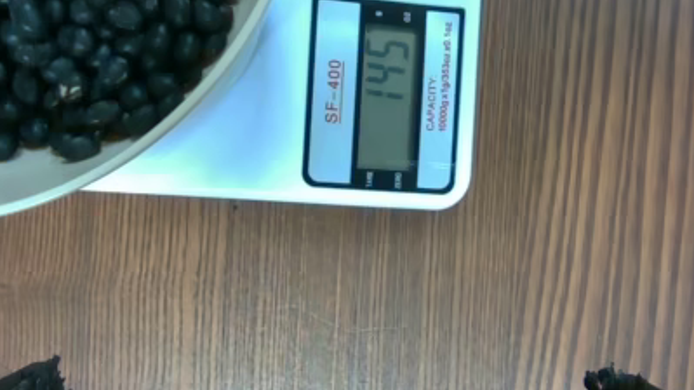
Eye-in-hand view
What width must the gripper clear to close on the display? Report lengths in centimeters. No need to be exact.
The estimated width of the display is 2 centimeters.
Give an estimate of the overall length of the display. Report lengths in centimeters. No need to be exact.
Judging from the image, the display is about 5 centimeters long.
